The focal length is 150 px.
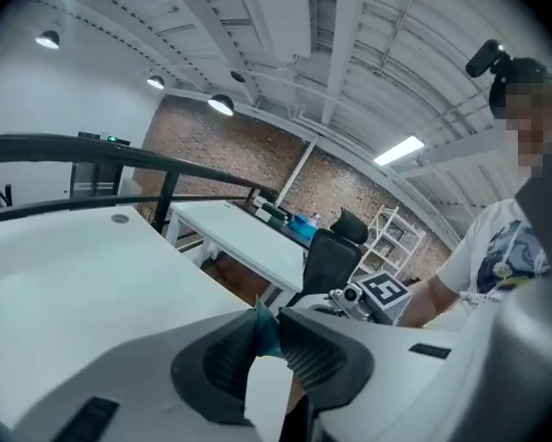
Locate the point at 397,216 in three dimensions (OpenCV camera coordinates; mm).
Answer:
(2567, -108, 2774)

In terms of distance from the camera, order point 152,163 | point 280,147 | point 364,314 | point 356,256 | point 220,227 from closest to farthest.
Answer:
point 364,314 < point 152,163 < point 220,227 < point 356,256 < point 280,147

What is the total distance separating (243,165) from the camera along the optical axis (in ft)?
12.466

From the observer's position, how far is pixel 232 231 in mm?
838

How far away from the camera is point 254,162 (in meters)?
3.745

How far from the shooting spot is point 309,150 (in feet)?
11.038

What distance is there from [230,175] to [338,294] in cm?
131.8

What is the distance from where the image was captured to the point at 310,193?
143.00 inches

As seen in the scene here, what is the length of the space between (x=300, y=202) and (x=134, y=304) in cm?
364.6

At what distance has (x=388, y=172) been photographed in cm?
299.1

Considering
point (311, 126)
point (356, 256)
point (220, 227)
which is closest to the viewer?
point (220, 227)

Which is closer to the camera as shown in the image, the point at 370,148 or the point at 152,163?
the point at 152,163

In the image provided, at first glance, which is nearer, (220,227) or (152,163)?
(152,163)

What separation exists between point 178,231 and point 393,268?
441.0cm

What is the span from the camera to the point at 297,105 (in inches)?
106.96

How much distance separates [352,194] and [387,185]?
3.015 feet

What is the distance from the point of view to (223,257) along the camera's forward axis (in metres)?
1.929

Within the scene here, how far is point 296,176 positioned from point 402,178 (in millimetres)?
2467

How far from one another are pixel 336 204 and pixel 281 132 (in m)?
2.248

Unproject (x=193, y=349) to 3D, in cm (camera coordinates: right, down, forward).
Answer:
(-3.8, 6.1, 5.2)

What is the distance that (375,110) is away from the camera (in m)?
1.934

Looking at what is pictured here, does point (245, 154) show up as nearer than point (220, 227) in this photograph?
No

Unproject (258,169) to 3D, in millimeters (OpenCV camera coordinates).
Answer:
(-423, -1308, 3753)
